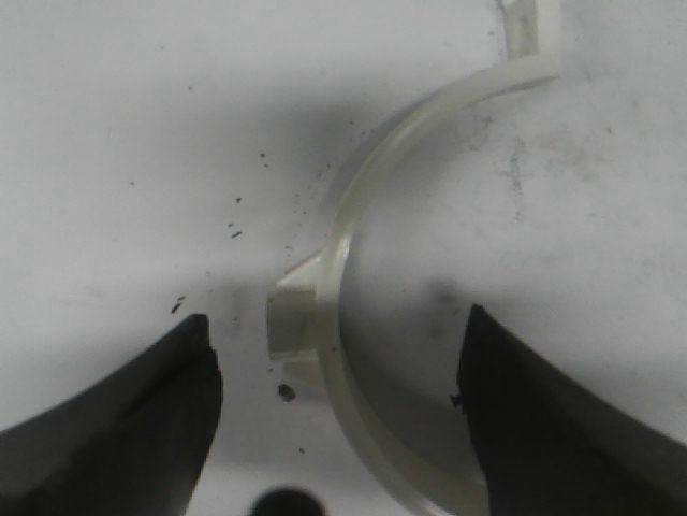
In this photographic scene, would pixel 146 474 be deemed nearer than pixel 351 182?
Yes

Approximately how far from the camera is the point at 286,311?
13.5 cm

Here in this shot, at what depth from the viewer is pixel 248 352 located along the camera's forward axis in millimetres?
145

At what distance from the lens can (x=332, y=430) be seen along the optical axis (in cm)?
14.8

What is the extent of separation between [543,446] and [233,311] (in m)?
0.088

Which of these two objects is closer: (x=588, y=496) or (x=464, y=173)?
(x=588, y=496)

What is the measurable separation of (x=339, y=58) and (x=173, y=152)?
51mm

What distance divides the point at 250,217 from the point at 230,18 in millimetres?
52

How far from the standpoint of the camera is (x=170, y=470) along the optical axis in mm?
92

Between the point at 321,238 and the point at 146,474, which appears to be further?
the point at 321,238

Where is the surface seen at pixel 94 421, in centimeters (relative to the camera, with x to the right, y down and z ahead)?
(-3.5, 2.6, 7.4)

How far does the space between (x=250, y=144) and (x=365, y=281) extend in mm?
48

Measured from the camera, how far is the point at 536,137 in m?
0.142

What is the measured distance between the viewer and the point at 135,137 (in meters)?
0.140

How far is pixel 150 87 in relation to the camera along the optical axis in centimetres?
13.9

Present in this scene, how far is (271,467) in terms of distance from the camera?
0.486ft

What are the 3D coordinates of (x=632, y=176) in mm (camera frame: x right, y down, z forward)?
(78, -15, 143)

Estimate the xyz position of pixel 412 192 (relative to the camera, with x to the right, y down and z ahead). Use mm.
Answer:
(19, -11, 142)

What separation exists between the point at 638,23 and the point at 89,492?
15.8 centimetres

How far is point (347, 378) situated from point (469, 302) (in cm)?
3.9

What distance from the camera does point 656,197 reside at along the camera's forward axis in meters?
0.143
